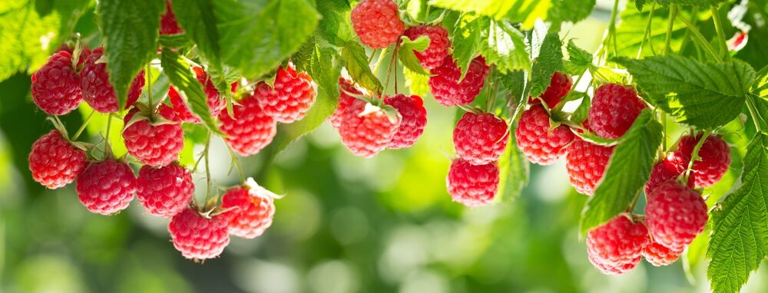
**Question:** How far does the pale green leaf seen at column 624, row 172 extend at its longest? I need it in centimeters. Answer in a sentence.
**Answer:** The longest side of the pale green leaf seen at column 624, row 172 is approximately 4 centimetres.

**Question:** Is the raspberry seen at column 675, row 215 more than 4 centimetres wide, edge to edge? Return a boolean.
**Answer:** False

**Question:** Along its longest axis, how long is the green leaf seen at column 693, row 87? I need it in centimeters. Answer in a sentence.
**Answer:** Measured end to end, the green leaf seen at column 693, row 87 is approximately 4 centimetres.

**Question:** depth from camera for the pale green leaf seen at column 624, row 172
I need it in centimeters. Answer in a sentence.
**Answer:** The pale green leaf seen at column 624, row 172 is at a depth of 40 centimetres.

